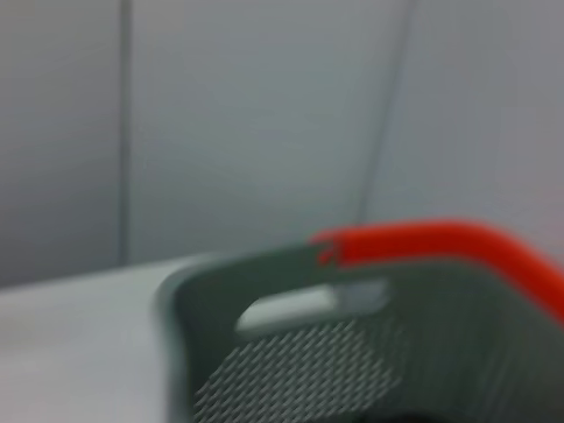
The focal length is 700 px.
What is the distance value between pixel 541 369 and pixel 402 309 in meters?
0.101

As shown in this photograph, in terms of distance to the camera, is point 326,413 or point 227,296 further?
point 326,413

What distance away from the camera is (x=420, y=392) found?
56.4cm

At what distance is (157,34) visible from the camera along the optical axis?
2.369ft

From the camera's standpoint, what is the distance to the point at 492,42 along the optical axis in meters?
0.650

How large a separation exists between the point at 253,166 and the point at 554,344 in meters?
0.453

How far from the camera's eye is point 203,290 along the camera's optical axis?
0.425m

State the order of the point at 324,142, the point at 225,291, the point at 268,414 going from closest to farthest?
1. the point at 225,291
2. the point at 268,414
3. the point at 324,142

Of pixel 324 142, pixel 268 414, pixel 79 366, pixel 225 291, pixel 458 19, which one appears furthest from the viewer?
pixel 324 142

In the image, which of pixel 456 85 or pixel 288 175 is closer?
pixel 456 85

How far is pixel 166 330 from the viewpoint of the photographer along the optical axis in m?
0.369

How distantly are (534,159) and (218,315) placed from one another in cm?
31.7

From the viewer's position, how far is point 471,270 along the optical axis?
506mm

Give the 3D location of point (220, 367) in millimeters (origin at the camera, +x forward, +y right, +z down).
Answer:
(474, -41, 106)

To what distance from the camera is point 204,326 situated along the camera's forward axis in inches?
17.50

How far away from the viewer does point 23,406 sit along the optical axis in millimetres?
561

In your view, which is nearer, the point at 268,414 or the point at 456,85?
the point at 268,414

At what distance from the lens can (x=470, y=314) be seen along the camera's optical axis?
1.710 ft

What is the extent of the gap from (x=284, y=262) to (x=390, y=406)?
0.611ft

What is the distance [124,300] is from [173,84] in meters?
0.236

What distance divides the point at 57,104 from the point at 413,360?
0.437 metres

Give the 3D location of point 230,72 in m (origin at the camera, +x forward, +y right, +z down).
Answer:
(0.769, -0.056, -0.150)

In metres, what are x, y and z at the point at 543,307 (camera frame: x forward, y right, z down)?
(0.467, 0.171, 0.063)
